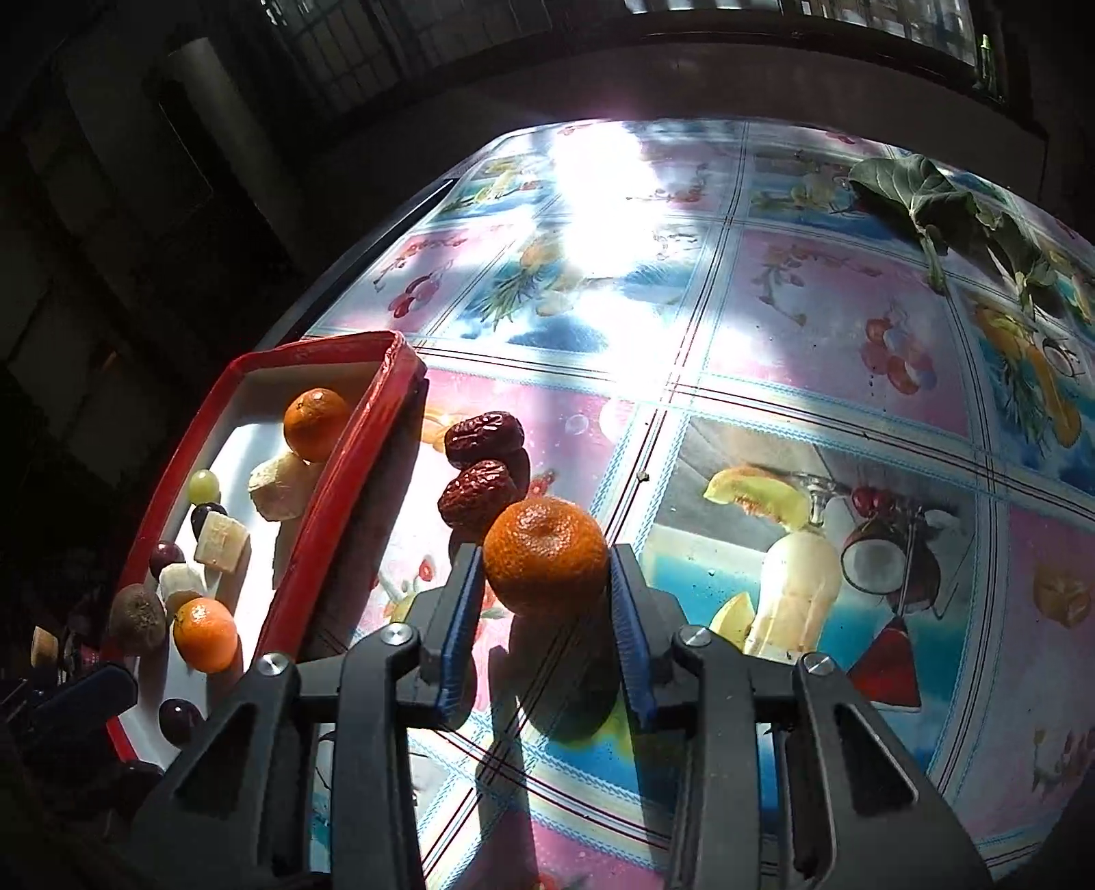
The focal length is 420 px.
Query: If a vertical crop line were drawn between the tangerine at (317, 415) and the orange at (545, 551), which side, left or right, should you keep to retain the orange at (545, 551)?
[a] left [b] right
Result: [b] right
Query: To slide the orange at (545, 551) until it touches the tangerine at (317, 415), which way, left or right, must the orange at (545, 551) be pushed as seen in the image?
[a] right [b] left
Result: [b] left
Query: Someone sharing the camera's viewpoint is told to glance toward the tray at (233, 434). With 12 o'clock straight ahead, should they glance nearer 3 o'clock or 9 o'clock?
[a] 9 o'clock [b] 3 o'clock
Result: [a] 9 o'clock
